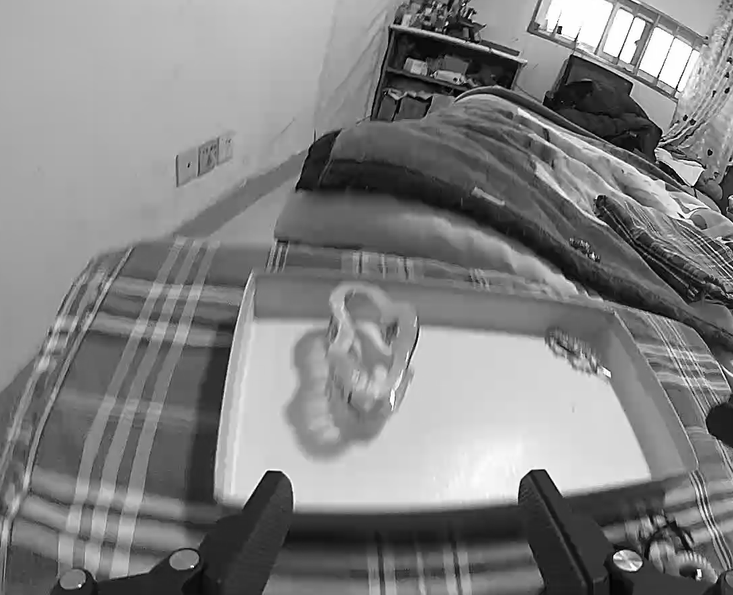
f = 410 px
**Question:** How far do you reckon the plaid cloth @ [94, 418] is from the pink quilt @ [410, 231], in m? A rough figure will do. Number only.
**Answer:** 0.35

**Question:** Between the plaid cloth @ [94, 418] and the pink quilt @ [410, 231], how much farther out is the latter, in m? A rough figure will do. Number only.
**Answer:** 0.26

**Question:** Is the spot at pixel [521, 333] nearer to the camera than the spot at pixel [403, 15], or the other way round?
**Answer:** spot at pixel [521, 333]

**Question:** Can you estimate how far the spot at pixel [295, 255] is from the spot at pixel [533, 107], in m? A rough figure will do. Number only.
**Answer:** 1.59

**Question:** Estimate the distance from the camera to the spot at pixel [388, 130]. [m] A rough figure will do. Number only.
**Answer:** 0.52

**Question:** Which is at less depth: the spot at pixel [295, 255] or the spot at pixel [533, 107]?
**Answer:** spot at pixel [295, 255]

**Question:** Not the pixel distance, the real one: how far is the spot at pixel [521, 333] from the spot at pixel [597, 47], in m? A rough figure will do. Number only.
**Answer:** 2.60

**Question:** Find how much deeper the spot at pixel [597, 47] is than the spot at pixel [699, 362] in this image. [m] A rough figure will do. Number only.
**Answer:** 1.58

